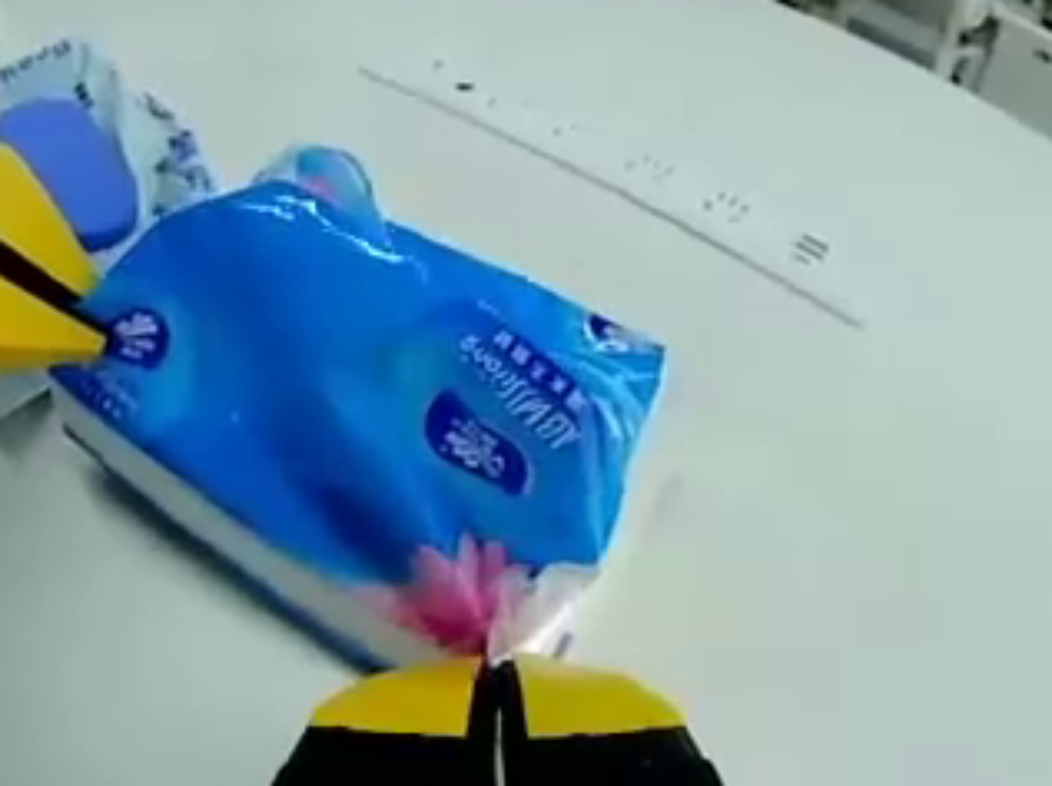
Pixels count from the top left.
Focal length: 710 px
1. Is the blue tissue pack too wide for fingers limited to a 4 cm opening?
Yes.
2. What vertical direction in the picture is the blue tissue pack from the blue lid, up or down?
Down.
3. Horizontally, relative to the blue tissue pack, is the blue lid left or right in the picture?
Left.
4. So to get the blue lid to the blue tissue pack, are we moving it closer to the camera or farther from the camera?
Closer.
